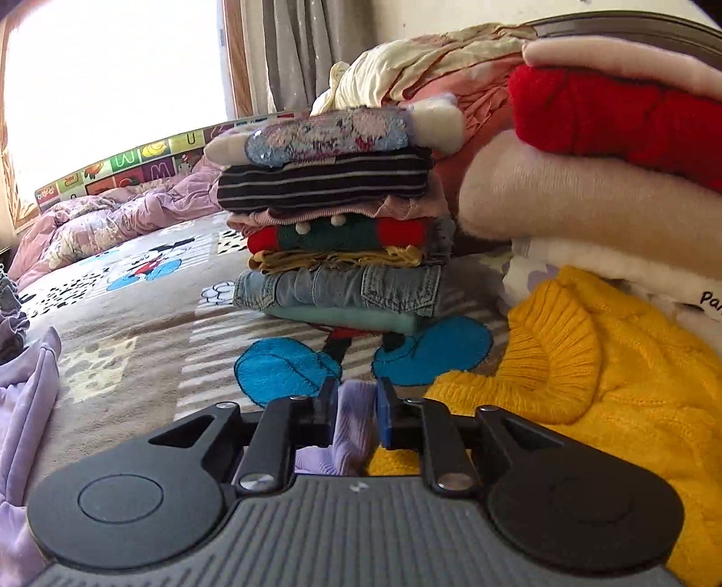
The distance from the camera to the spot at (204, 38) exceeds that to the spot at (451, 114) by 1075 millimetres.
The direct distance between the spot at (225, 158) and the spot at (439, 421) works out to 270 millimetres.
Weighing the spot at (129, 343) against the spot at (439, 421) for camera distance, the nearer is the spot at (439, 421).
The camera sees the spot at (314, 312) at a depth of 304 millimetres.
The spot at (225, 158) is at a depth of 257 millimetres.
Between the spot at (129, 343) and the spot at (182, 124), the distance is 1615 millimetres.
